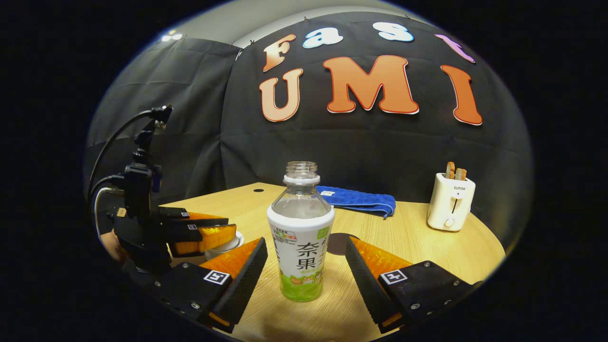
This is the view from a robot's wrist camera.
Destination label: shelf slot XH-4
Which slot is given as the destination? Slot XH-4
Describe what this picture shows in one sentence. A fisheye view shows a gripper's jaws on either side of an open plastic bottle on a wooden table, with a white toaster, a blue cloth, another gripper and a black backdrop with colourful letters behind.
How far does the camera sit from point x=401, y=102? In metres, please. Estimated at 0.394 metres.
How far off is the point at pixel x=340, y=243 from whoever took this picture? In metres, please. I'd estimate 0.314 metres.
Tell me how far into the scene point x=357, y=245 sits, measured from the camera. In metres, please. About 0.124 metres from the camera.
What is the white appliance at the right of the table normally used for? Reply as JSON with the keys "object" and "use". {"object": "toaster", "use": "toasting slices of bread"}
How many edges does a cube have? 12 edges
